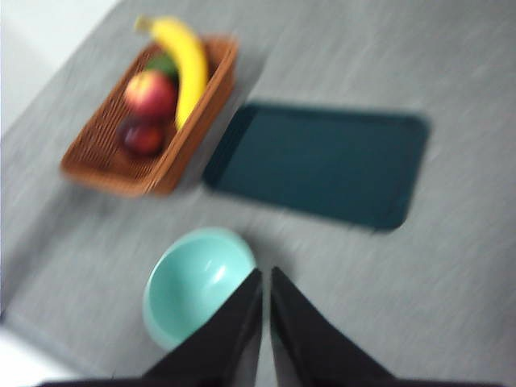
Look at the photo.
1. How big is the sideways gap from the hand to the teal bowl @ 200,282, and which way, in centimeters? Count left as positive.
+7.4
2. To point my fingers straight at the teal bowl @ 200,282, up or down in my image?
down
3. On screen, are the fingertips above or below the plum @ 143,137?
below
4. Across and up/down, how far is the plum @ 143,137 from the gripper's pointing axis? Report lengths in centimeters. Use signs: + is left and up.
+17.1, -4.2
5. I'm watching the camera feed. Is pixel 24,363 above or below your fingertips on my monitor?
below
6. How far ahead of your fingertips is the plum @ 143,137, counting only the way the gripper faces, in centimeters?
40.7
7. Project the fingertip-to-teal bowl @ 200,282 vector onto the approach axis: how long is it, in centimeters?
24.7
